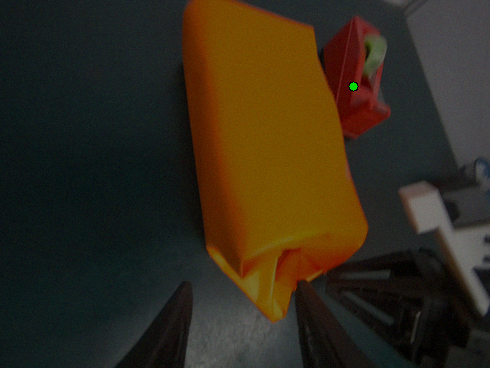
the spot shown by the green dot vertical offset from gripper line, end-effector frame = 6 cm up
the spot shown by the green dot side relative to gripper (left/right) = Right
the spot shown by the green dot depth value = 29 cm
